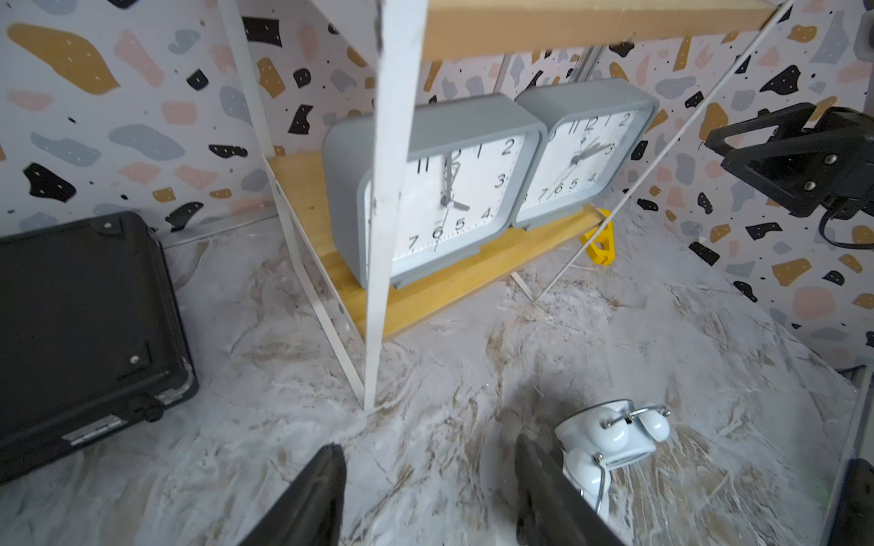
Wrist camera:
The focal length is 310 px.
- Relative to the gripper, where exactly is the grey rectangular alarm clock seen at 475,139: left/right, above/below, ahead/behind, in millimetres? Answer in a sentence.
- Relative to the jaws and in their own frame, the grey rectangular alarm clock seen at 475,139 is 24 millimeters right, 78 millimeters up and 126 millimeters forward.
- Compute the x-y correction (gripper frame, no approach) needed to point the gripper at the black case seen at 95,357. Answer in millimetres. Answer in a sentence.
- The sideways and vertical offset from the gripper's axis to the black case seen at 95,357 is 282 millimeters left and 79 millimeters down.
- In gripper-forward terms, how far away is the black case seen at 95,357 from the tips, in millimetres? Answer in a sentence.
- The forward offset of the black case seen at 95,357 from the gripper's fingertips along the approach axis is 141 millimeters.
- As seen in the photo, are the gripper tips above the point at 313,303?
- No.
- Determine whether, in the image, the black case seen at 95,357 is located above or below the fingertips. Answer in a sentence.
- The black case seen at 95,357 appears above the fingertips in the image.
